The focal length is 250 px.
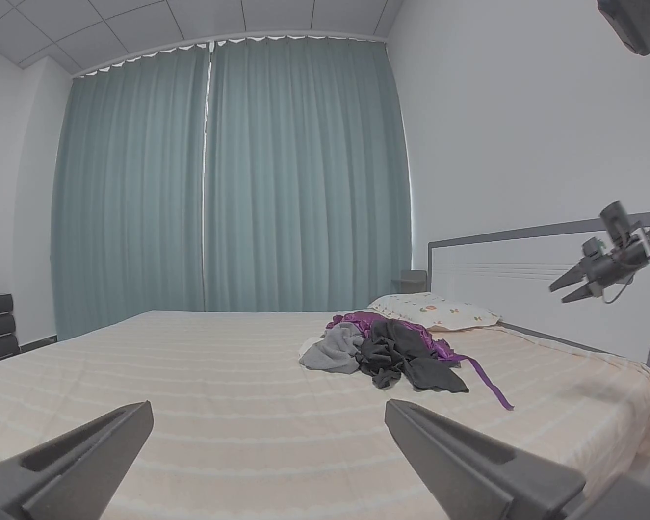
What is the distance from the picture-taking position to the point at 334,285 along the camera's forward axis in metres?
2.025

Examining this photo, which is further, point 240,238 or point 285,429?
point 240,238

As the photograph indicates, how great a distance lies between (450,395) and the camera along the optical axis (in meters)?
0.536

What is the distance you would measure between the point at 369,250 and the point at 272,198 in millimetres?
879

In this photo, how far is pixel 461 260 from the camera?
147.4 centimetres

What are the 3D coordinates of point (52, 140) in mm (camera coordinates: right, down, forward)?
(-2576, -1300, 1481)

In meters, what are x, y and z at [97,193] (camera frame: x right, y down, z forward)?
(-1.986, -0.664, 1.678)

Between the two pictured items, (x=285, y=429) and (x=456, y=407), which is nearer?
(x=285, y=429)

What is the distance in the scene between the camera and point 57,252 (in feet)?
5.175

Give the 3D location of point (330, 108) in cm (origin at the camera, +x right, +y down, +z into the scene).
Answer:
(9.3, -130.0, 205.9)

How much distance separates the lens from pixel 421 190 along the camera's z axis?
6.483 feet

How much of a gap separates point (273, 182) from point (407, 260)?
1.259 m

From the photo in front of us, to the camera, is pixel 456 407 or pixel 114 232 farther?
pixel 114 232

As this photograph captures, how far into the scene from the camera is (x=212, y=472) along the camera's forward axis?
26.7 centimetres

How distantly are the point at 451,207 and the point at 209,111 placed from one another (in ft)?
6.607

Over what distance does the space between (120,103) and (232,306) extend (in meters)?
2.260

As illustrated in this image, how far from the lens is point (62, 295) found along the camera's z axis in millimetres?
1579

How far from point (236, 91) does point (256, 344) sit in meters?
2.136

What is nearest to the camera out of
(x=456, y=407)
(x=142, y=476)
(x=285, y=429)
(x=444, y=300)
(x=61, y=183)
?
(x=142, y=476)

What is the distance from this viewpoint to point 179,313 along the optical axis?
4.743 feet

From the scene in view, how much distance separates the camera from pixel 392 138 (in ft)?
7.032

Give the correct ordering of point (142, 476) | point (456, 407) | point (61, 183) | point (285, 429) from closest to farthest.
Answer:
point (142, 476) → point (285, 429) → point (456, 407) → point (61, 183)

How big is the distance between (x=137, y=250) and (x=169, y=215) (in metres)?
0.411
